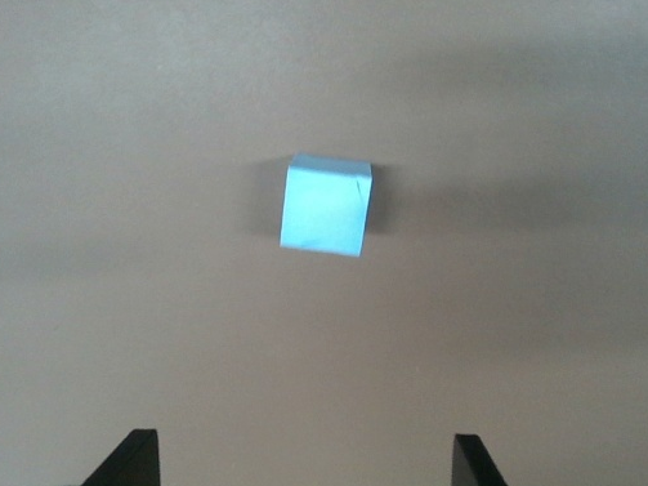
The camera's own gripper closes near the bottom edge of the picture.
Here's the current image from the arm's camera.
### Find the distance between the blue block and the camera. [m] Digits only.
0.364

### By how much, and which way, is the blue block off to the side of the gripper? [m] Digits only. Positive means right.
+0.002

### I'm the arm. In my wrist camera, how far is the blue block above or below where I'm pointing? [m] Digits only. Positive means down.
-0.105

